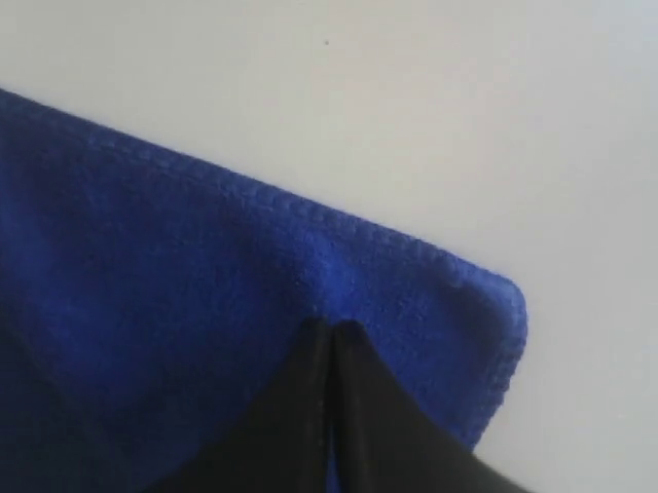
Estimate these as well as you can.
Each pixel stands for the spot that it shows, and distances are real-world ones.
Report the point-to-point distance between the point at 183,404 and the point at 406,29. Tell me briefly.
About 0.114 meters apart.
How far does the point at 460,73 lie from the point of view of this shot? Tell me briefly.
0.133 meters, roughly.
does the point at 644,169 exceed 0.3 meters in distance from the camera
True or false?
false
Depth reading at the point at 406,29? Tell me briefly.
Around 0.131 meters.
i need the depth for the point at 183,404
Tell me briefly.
0.135 meters.
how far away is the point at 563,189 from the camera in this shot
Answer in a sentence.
That's 0.137 meters.
